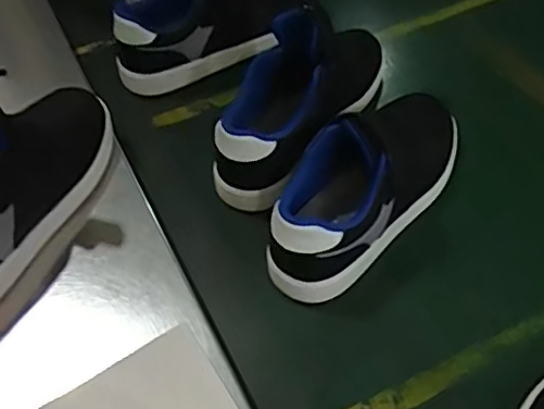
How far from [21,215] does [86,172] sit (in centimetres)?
7.3

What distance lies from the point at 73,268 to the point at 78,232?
32mm

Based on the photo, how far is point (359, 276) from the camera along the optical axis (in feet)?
1.664

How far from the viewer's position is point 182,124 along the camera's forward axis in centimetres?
59.8

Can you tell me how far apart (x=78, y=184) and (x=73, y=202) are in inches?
0.62

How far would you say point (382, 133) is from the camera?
487 millimetres

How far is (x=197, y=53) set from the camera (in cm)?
60.7

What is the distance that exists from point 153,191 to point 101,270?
3.43 inches

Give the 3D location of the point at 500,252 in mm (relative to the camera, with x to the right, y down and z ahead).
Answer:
(187, 40, 524)

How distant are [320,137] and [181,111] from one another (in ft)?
0.557

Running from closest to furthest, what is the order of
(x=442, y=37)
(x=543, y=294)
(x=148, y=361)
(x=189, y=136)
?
(x=148, y=361)
(x=543, y=294)
(x=189, y=136)
(x=442, y=37)

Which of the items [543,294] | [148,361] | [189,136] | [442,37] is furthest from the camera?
[442,37]

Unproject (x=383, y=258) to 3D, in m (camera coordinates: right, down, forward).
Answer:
(0.092, 0.044, 0.524)

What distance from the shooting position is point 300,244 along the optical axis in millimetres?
448

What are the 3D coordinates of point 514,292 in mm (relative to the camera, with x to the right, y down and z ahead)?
(193, 70, 509)

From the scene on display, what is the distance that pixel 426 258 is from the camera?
0.523 metres

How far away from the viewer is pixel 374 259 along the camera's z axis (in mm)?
511

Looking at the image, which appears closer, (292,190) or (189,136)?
(292,190)

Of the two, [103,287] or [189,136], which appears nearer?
[103,287]

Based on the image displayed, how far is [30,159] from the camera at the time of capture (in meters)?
0.471

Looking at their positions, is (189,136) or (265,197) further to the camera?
(189,136)

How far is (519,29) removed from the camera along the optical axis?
0.682 meters

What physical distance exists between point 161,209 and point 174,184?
25 millimetres
